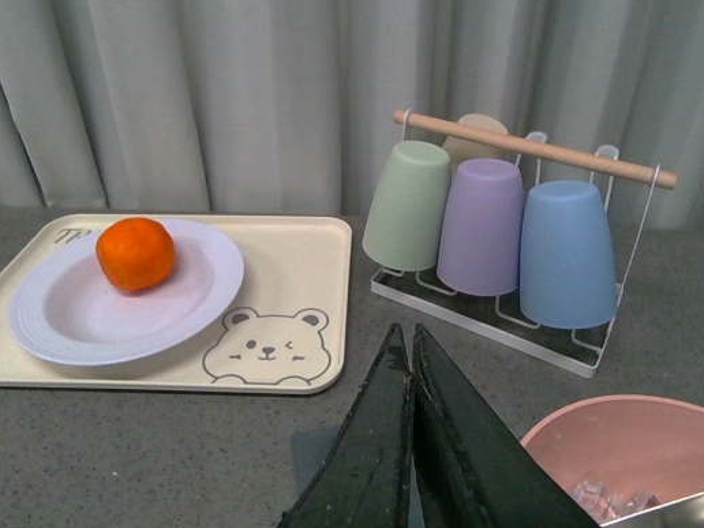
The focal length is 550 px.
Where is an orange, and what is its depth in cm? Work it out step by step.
Position in the image: (137, 254)
Edge pixels: (102, 271), (170, 237)
Span in pixels = √((170 - 102)² + (271 - 237)²) = 76 px
Real span ≈ 7.5 cm
Distance = focal length · real span / span in pixels = 550 · 7.5 / 76 = 54.3 cm
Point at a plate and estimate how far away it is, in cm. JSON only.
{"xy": [63, 324], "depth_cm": 52.1}
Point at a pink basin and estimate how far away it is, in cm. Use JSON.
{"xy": [648, 456], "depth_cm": 34.1}
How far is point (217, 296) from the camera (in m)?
0.538
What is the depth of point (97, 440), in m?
0.427
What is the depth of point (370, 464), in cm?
6.7
